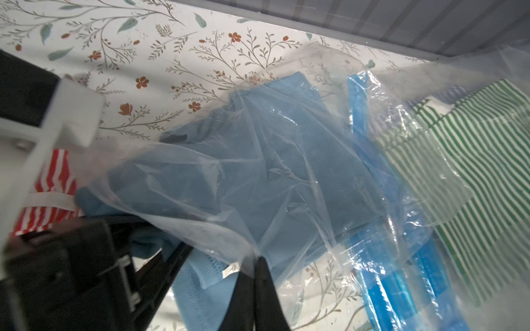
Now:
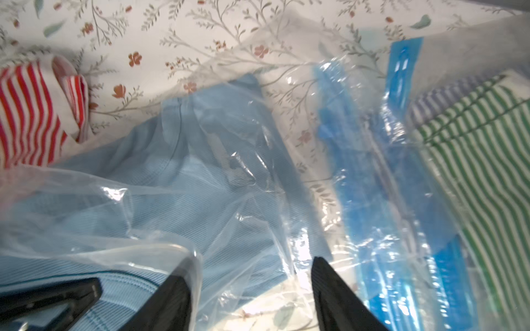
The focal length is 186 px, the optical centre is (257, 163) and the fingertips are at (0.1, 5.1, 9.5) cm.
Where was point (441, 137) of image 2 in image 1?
[397, 142]
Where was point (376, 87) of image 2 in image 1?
[345, 108]
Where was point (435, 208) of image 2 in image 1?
[402, 194]
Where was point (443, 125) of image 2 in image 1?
[397, 133]
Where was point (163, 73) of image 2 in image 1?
[168, 94]
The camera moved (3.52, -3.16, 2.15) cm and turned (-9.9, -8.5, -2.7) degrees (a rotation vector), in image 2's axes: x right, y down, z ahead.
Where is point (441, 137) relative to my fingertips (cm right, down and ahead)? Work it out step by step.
Match in image 1: (397, 142)
Lens distortion: small
Corrected for the turn = (397, 142) rotated by (9.9, 8.5, 2.7) degrees = (454, 112)
Disparity in y = 112 - 137 = -25 px
Pixels from centre = 112 - 163 = -51 px
Depth = (focal length * move down - pixels from centre * move ahead) / disparity = (186 * (-3.16) - (-51) * 2.15) / (-25) = (-587.76 - (-109.65)) / (-25) = -478.11 / (-25) = 19.1 cm
Right of the camera: about 18.9 cm
Down from the camera: about -2.5 cm
Offset = (right, down, depth) - fingertips = (18.9, -2.5, 19.1) - (0.1, 5.1, 9.5) = (18.8, -7.6, 9.6) cm
Would closing now pinch that exact spot? no
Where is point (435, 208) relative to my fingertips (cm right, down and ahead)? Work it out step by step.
Match in image 1: (402, 194)
Lens distortion: small
Corrected for the turn = (402, 194) rotated by (9.9, 8.5, 2.7) degrees = (448, 172)
Disparity in y = 172 - 208 = -36 px
Pixels from centre = 172 - 163 = 9 px
Depth = (focal length * move down - pixels from centre * move ahead) / disparity = (186 * (-3.16) - 9 * 2.15) / (-36) = (-587.76 - 19.35) / (-36) = -607.11 / (-36) = 16.9 cm
Right of the camera: about 16.3 cm
Down from the camera: about 3.8 cm
Offset = (right, down, depth) - fingertips = (16.3, 3.8, 16.9) - (0.1, 5.1, 9.5) = (16.2, -1.3, 7.4) cm
Would closing now pinch that exact spot? no
